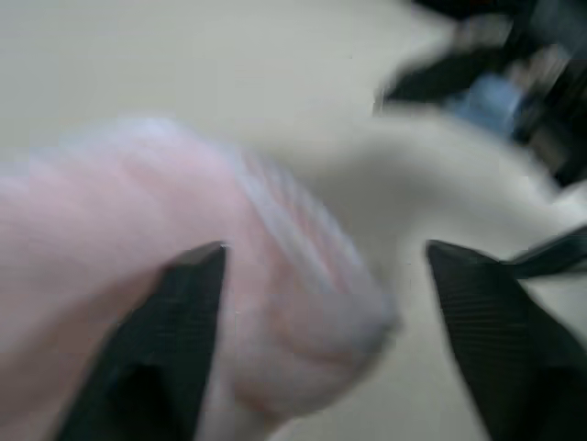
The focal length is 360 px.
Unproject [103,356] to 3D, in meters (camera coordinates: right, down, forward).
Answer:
(-0.032, 0.023, 0.061)

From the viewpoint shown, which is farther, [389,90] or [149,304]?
[389,90]

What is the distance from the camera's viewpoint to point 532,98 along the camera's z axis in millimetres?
145

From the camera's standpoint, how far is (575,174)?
14.3cm

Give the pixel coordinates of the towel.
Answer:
(111, 203)

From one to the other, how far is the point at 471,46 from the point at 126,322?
15.6 cm

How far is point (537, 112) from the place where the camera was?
0.14 meters

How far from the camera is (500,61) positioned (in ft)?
0.46

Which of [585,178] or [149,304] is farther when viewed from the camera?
[585,178]

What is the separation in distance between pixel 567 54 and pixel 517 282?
10.4 cm

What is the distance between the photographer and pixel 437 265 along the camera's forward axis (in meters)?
0.10

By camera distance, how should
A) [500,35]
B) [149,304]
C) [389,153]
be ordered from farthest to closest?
[389,153], [500,35], [149,304]

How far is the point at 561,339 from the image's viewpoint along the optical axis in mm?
64

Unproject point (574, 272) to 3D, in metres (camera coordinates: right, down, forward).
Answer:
(0.089, 0.016, 0.113)

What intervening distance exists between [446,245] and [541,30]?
9.0cm

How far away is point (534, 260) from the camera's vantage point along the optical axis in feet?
0.38

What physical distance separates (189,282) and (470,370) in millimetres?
64

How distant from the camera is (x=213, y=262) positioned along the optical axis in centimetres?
9.1
